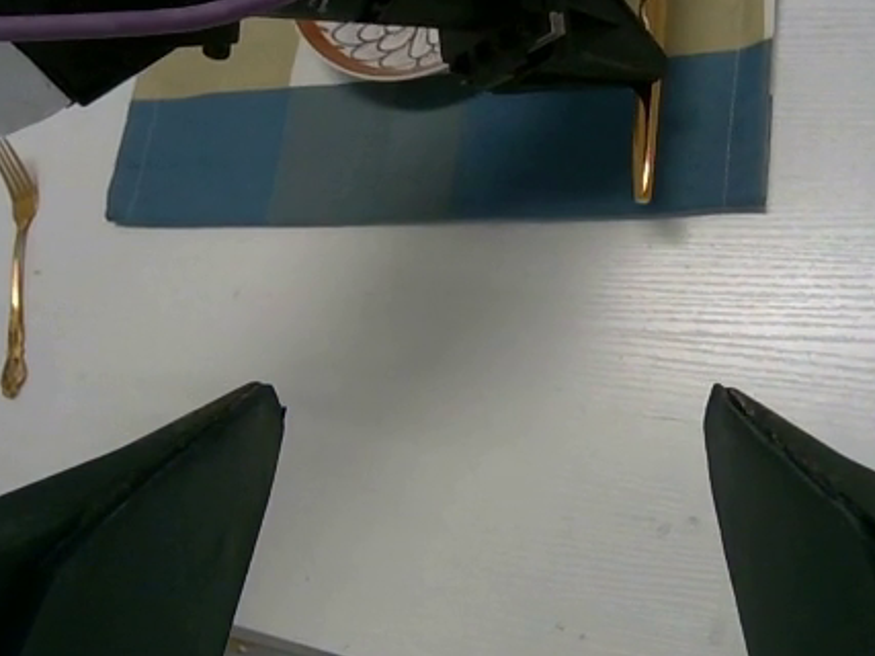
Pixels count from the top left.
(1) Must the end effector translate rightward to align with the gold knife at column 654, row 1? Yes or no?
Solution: Yes.
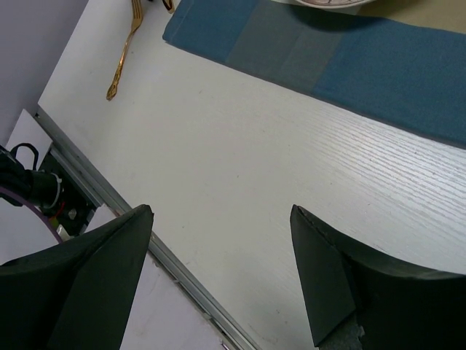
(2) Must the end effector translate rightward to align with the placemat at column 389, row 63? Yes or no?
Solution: Yes.
